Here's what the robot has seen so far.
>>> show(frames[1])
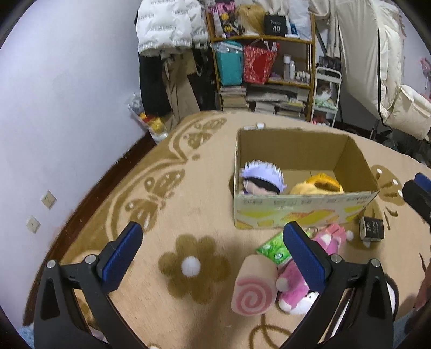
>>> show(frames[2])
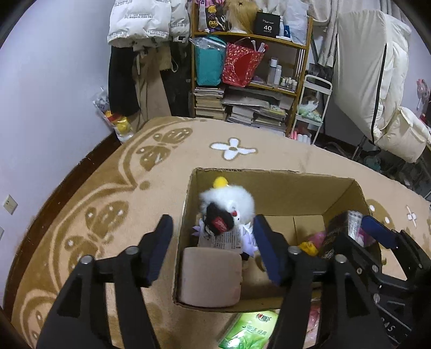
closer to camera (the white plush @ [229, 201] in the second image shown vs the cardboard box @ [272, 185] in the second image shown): white plush
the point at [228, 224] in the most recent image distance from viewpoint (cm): 17
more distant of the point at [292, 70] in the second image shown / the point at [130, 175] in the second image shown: point at [292, 70] in the second image shown
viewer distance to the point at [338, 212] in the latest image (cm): 22
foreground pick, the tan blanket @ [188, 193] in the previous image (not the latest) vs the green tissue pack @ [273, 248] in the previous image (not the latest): green tissue pack
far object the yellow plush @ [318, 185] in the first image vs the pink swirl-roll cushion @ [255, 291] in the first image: yellow plush
